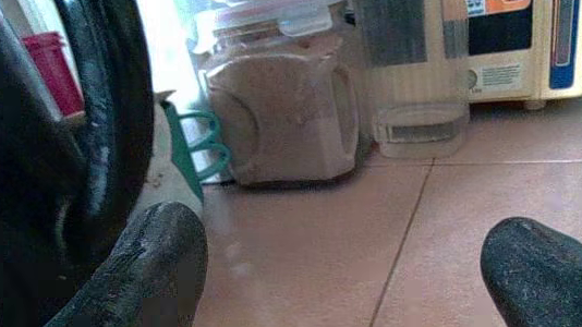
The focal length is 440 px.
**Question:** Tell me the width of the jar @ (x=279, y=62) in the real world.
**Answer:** 11.8 cm

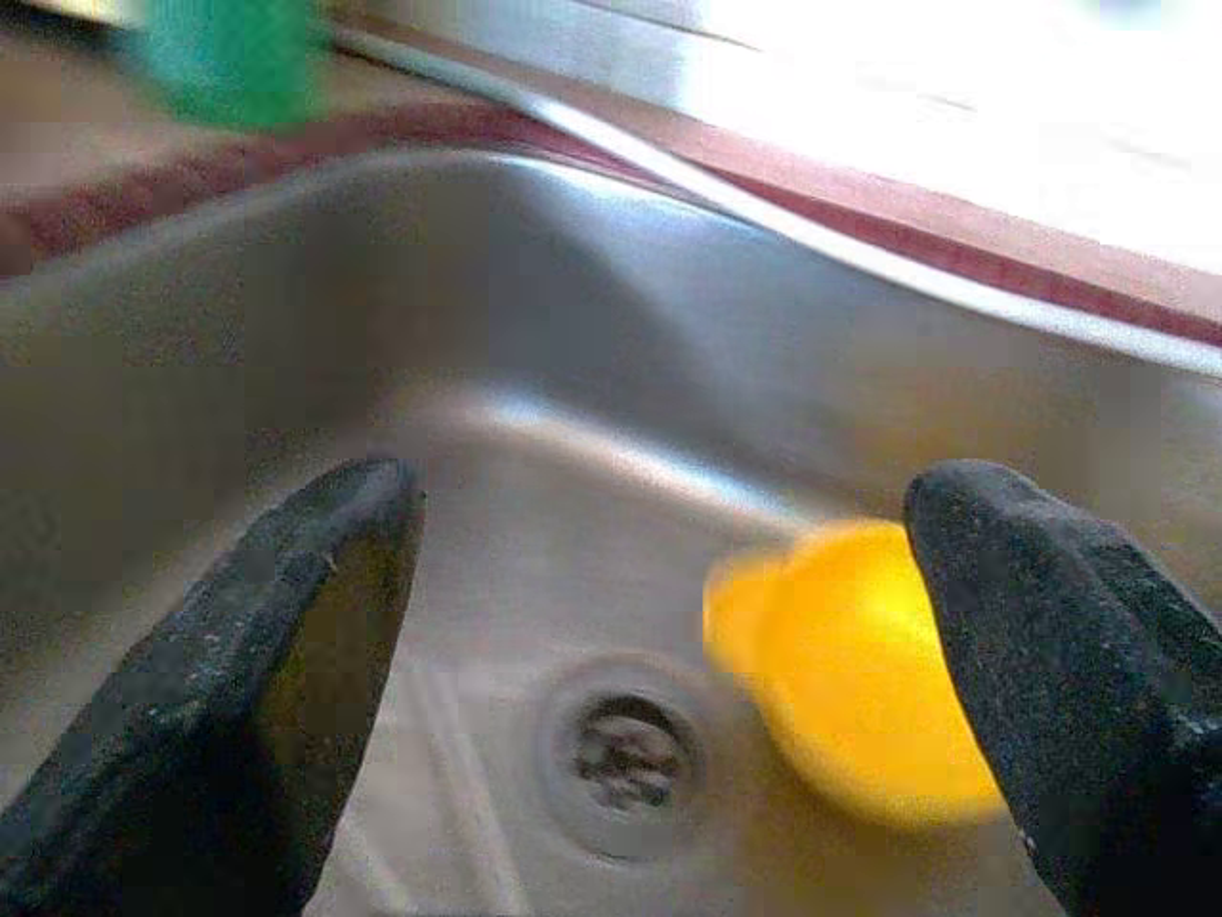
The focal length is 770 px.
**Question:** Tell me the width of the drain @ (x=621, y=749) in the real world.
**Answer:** 6.4 cm

